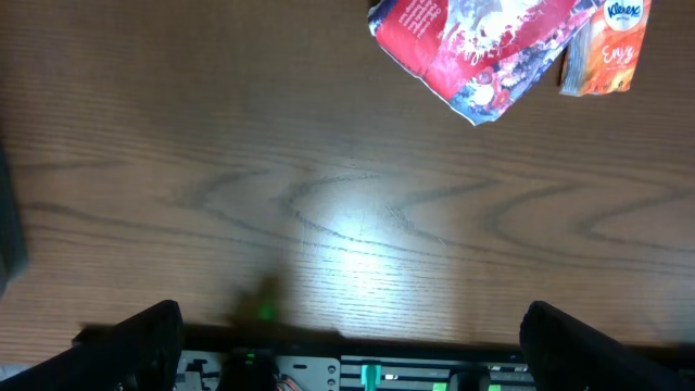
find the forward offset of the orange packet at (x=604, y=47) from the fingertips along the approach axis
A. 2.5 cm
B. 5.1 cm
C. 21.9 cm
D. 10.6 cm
C
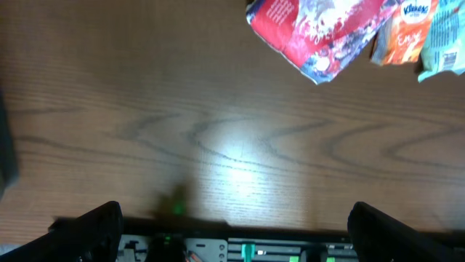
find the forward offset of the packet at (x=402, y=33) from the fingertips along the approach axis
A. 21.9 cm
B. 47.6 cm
A
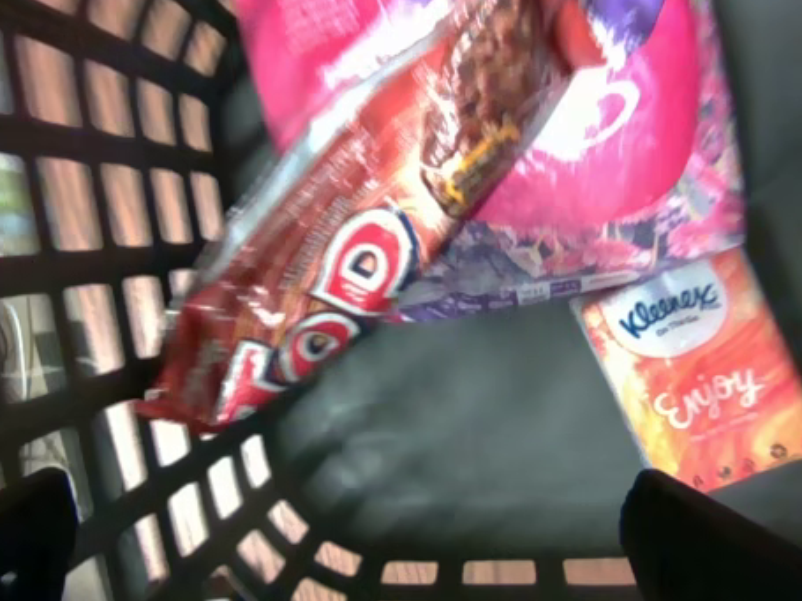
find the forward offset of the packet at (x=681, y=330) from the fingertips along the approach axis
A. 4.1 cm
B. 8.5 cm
B
